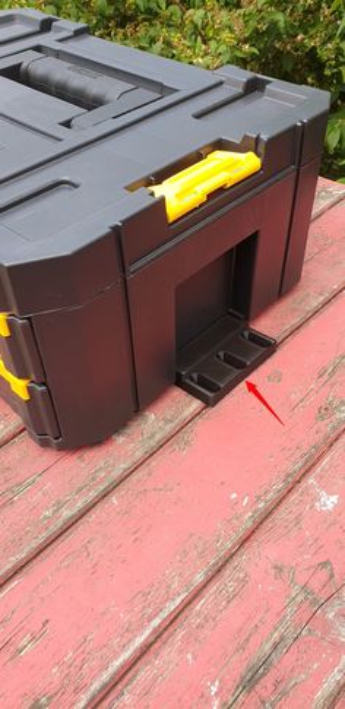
how long is the yellow latch at (205, 180) actually, not in the image
[1] 19 cm
[2] 5 cm
[3] 10 cm
[4] 2 cm
3
Please report the distance between the lens and the yellow latch at (205, 180).
[1] 82 cm
[2] 55 cm
1
